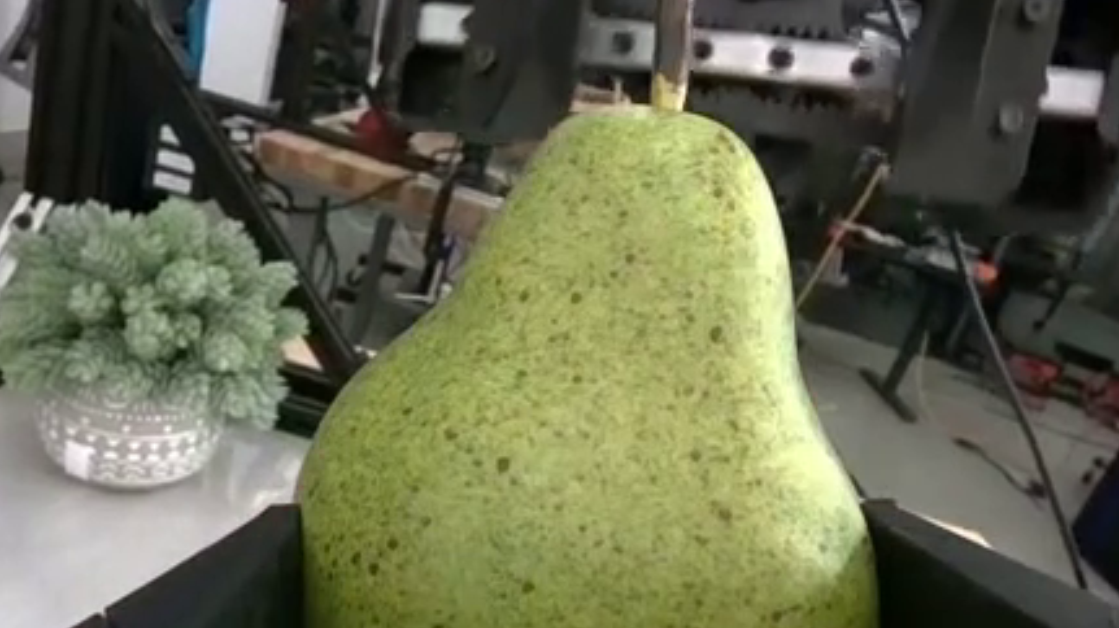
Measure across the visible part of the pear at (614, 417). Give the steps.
True size ~ 5.8 cm
Opposite edges: (317, 429), (813, 409)
Apparent size = sqrt((813 - 317)**2 + (429 - 409)**2) = 496 px
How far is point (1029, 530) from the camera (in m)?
3.05
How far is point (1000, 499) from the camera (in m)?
3.25
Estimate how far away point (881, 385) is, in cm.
417.4
